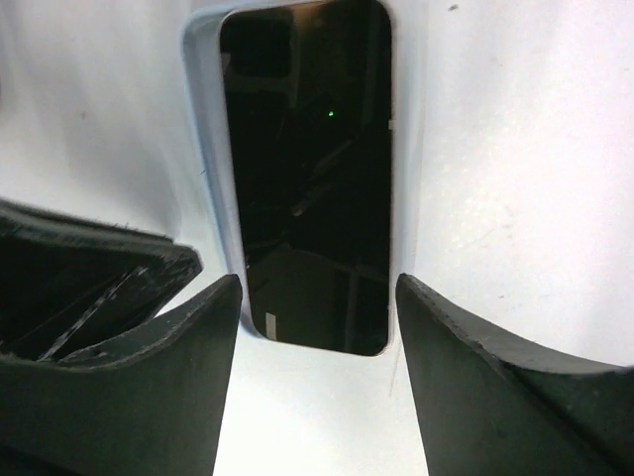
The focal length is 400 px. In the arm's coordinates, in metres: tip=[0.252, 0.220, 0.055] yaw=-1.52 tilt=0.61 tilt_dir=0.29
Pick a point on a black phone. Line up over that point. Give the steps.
Black phone: at (307, 178)
Where the gripper would land: (331, 245)
Error right in the picture ≈ -0.010 m
Error up in the picture ≈ 0.032 m
Picture right, in the arm's axes = (cos(yaw), sin(yaw)) = (cos(-1.52), sin(-1.52)) = (0.051, -0.999)
Picture up, in the arm's axes = (-sin(yaw), cos(yaw)) = (0.999, 0.051)
Move = error right × picture right + error up × picture up = -0.010 × (0.051, -0.999) + 0.032 × (0.999, 0.051) = (0.031, 0.012) m
New position = tip + move = (0.252, 0.220) + (0.031, 0.012) = (0.283, 0.232) m
Distance to move = √(0.031² + 0.012²) = 0.033 m
Lined up before the move (within 0.02 m)? 0.033 ≥ 0.02, so no
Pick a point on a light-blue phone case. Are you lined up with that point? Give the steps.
Light-blue phone case: at (202, 149)
Where the gripper would land: (331, 245)
Error right in the picture ≈ -0.061 m
Error up in the picture ≈ 0.044 m
Picture right, in the arm's axes = (cos(yaw), sin(yaw)) = (cos(-1.52), sin(-1.52)) = (0.051, -0.999)
Picture up, in the arm's axes = (-sin(yaw), cos(yaw)) = (0.999, 0.051)
Move = error right × picture right + error up × picture up = -0.061 × (0.051, -0.999) + 0.044 × (0.999, 0.051) = (0.041, 0.063) m
New position = tip + move = (0.252, 0.220) + (0.041, 0.063) = (0.293, 0.283) m
Distance to move = √(0.041² + 0.063²) = 0.075 m
Lined up (within 0.02 m)? 0.075 ≥ 0.02, so no
